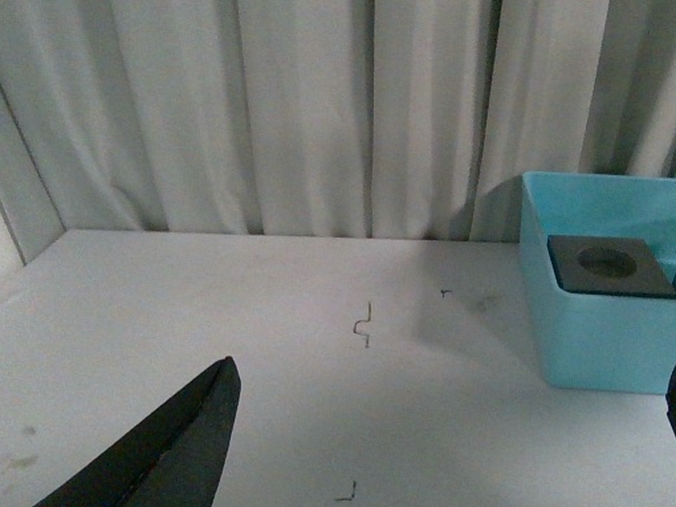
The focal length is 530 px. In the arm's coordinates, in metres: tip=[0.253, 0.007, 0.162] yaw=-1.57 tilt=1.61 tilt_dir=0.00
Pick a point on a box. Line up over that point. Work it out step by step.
Box: at (582, 344)
Spot straight below the gripper: below the picture
Gap right in the picture ~ 0.147 m
Gap up in the picture ~ 0.255 m
Picture right, in the arm's axes = (cos(yaw), sin(yaw)) = (cos(-1.57), sin(-1.57)) = (0.001, -1.000)
Picture up, in the arm's axes = (-sin(yaw), cos(yaw)) = (1.000, 0.001)
Move = gap right * picture right + gap up * picture up = 0.147 * (0.001, -1.000) + 0.255 * (1.000, 0.001) = (0.255, -0.147) m
Target = tip + move = (0.253, 0.007) + (0.255, -0.147) = (0.508, -0.140) m
Length of the move = sqrt(0.255**2 + (-0.147)**2) = 0.294 m
Lined up before the move (within 0.02 m)? 0.294 >= 0.02, so no
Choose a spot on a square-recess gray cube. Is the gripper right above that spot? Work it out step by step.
Square-recess gray cube: at (590, 264)
Spot straight below the gripper: below the picture
Gap right in the picture ~ 0.174 m
Gap up in the picture ~ 0.333 m
Picture right, in the arm's axes = (cos(yaw), sin(yaw)) = (cos(-1.57), sin(-1.57)) = (0.001, -1.000)
Picture up, in the arm's axes = (-sin(yaw), cos(yaw)) = (1.000, 0.001)
Move = gap right * picture right + gap up * picture up = 0.174 * (0.001, -1.000) + 0.333 * (1.000, 0.001) = (0.333, -0.174) m
Target = tip + move = (0.253, 0.007) + (0.333, -0.174) = (0.586, -0.167) m
Length of the move = sqrt(0.333**2 + (-0.174)**2) = 0.376 m
Lined up (within 0.02 m)? 0.376 >= 0.02, so no
